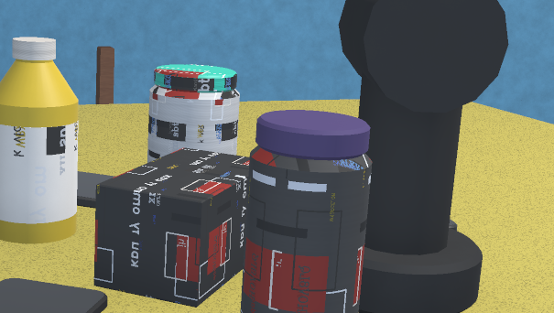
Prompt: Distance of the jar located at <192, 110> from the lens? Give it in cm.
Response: Close to 76.0 centimeters.

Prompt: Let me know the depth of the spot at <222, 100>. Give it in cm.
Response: 76.8 centimeters.

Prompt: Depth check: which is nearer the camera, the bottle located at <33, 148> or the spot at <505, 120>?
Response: The bottle located at <33, 148>, by the look of it.

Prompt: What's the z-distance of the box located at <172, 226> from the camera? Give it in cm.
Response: The depth is 52.9 centimeters.

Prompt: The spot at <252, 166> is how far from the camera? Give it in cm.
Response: 45.4 centimeters.

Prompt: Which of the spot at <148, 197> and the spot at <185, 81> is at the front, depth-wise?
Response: Pretty sure it's the spot at <148, 197>.

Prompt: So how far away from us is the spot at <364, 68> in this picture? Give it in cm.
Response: The spot at <364, 68> sits about 51.6 centimeters away.

